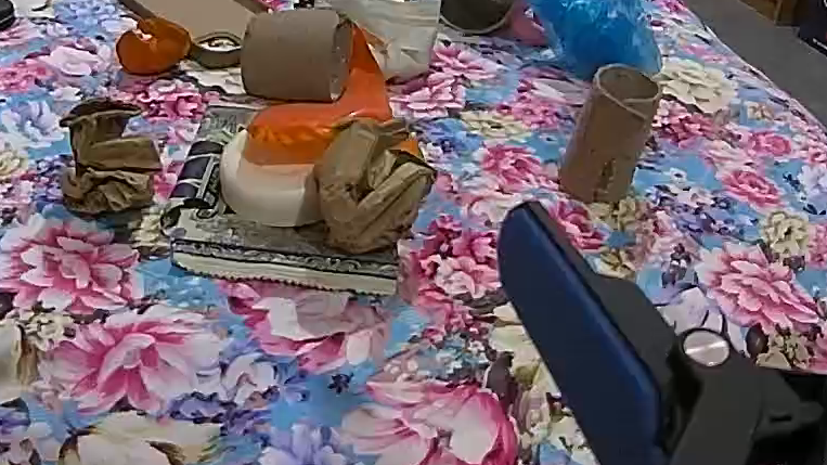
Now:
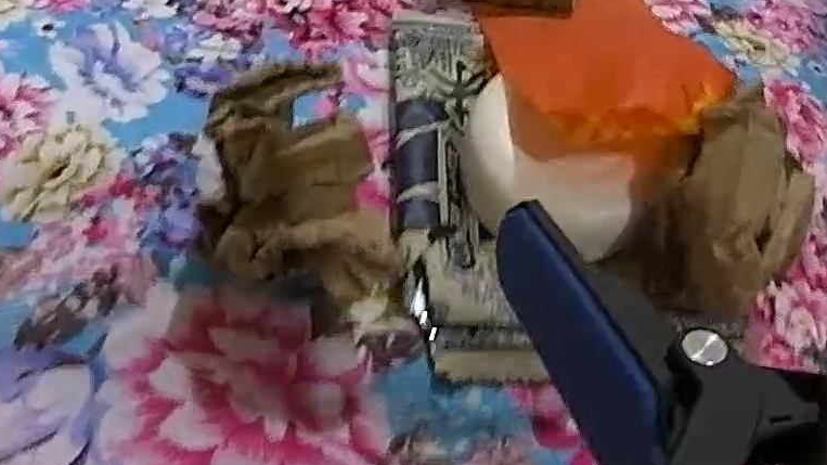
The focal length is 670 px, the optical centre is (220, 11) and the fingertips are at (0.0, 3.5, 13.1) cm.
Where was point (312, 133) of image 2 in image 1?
[119, 139]
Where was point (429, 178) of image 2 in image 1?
[196, 177]
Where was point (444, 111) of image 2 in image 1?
[221, 149]
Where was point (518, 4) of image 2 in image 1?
[296, 99]
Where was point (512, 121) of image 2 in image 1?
[244, 145]
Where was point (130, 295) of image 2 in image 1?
[20, 219]
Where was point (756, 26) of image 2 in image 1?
[501, 114]
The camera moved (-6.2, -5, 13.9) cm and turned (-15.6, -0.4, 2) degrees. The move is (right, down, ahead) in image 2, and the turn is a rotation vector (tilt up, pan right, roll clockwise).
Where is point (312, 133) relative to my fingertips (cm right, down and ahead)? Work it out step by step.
Match in image 1: (119, 139)
Lens distortion: small
With the camera's turn undone = (119, 139) rotated by (15.6, 0.4, -2) degrees = (127, -42)
Parallax in x = 127 − 312 = -185 px
Pixels from centre = 127 − 220 = -93 px
Depth = (focal length × move right − pixels from centre × move ahead) / parallax = (670 × (-6.2) − (-93) × 13.9) / (-185) = (-4154 − (-1292.7)) / (-185) = -2861.3 / (-185) = 15.5 cm
Right of the camera = (x − centre x) × depth / focal length = (312 − 220) × 15.5 / 670 = 2.1 cm
Down from the camera = (y − centre y) × depth / focal length = (133 − 11) × 15.5 / 670 = 2.8 cm
From the fingertips = (right, down, depth) − fingertips = (2.1, 2.8, 15.5) − (0.0, 3.5, 13.1) = (2.1, -0.7, 2.4) cm
Would the fingertips close on that exact spot? no
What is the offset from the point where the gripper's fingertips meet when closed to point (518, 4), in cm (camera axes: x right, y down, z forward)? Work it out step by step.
Match in image 1: (296, 99)
Lens distortion: too large to triangulate
Estimated depth ≈ 22.0 cm
Right of the camera ≈ 10.5 cm
Down from the camera ≈ -0.3 cm
From the fingertips = (right, down, depth) − fingertips = (10.5, -0.3, 22.0) − (0.0, 3.5, 13.1) = (10.5, -3.8, 8.9) cm
Would the fingertips close on that exact spot? no
